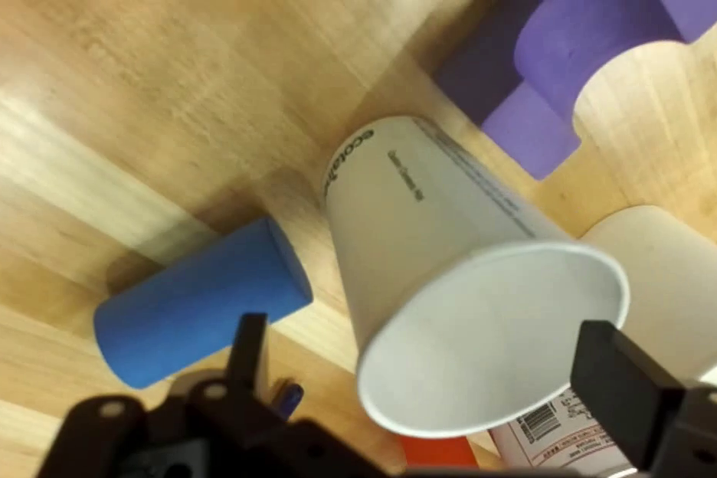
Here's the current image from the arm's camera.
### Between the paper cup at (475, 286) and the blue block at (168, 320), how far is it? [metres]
About 0.104 metres apart.

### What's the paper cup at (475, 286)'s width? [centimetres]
Maybe 9.2 centimetres.

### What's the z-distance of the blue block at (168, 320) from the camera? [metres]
0.193 metres, roughly.

